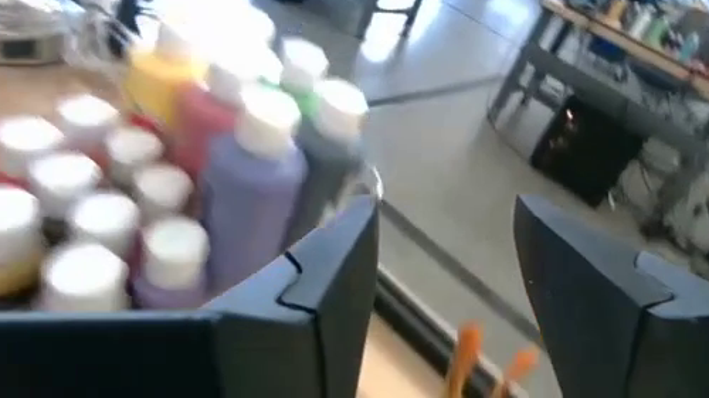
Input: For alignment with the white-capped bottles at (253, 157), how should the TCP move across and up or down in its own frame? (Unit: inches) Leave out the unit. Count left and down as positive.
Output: [3.5, 1.3]
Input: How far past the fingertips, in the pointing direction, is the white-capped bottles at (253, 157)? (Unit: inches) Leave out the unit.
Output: 4.4
